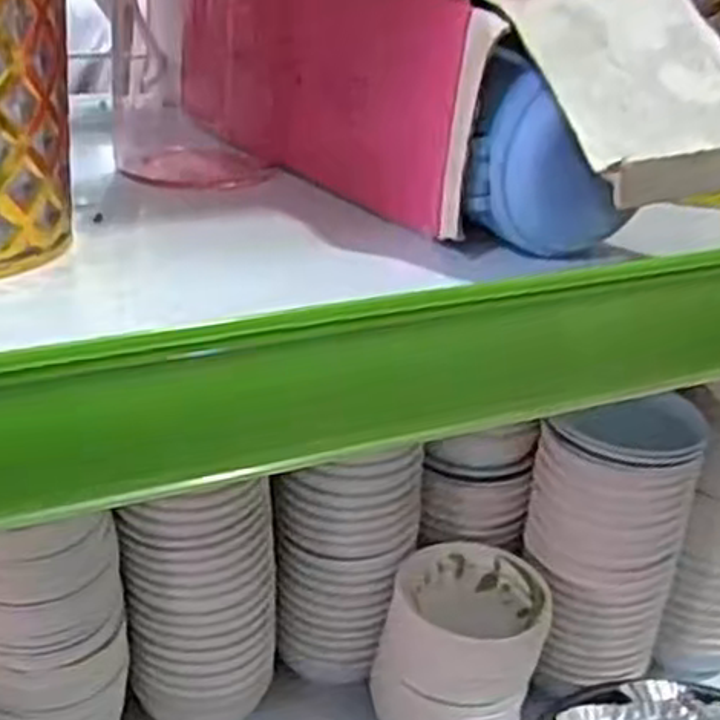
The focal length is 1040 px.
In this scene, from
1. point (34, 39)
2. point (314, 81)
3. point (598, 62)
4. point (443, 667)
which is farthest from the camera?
point (443, 667)

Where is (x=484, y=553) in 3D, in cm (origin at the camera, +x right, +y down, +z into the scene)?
(7.5, 11.8, 63.3)

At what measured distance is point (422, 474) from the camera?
2.035ft

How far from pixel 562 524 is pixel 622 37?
1.177 feet

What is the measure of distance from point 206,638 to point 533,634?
18.6 centimetres

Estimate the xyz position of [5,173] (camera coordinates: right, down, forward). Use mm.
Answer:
(-98, -52, 284)

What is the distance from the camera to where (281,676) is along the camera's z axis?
66.3 centimetres

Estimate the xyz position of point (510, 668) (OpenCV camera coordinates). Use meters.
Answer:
(0.086, 0.176, 0.587)

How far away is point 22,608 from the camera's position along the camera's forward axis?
1.648ft

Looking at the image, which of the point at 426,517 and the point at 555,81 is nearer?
the point at 555,81

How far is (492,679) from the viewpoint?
1.920 feet

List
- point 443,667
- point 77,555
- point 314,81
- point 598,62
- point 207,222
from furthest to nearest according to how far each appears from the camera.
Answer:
point 443,667
point 77,555
point 314,81
point 207,222
point 598,62

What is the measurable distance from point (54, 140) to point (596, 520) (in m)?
0.413

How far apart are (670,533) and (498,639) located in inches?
4.89

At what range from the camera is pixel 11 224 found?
29.0 centimetres

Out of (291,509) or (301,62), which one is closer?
(301,62)

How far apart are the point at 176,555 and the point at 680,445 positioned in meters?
0.282

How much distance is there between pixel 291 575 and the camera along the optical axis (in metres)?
0.619

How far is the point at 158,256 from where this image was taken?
0.321 meters

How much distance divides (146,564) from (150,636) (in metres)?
0.051

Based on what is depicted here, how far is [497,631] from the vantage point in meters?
0.595

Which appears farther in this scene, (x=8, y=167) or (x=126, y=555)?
(x=126, y=555)

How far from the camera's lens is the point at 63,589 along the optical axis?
50.8 centimetres
